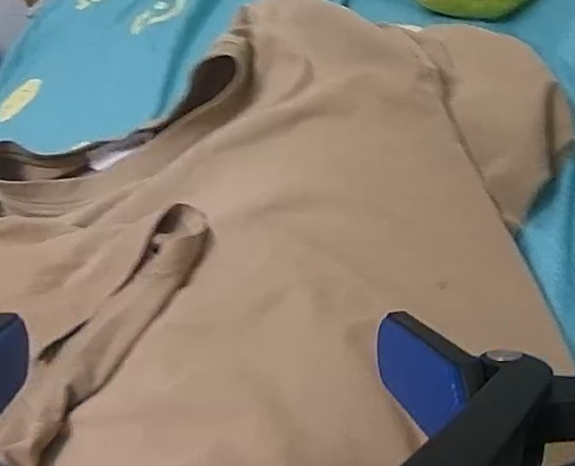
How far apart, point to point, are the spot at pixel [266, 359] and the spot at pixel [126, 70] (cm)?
Around 41.4cm.
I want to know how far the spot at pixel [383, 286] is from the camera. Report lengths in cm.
Around 29.6cm.
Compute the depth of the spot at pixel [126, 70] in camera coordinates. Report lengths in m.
Around 0.620m.
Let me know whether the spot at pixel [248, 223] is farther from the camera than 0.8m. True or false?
False.
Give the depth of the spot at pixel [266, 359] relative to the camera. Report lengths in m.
Around 0.297m.
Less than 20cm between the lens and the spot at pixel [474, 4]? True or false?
False.
